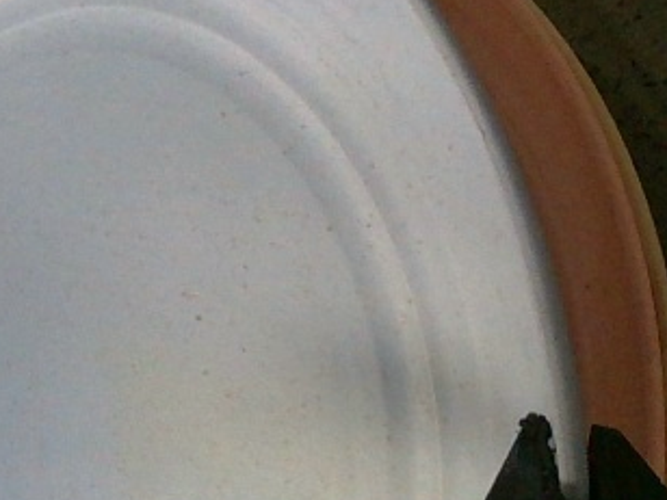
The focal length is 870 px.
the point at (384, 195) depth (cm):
12
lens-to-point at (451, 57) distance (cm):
10
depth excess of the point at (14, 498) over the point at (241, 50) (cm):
3
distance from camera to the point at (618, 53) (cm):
16
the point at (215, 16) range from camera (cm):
14
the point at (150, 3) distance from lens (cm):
15
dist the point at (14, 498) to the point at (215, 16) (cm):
9
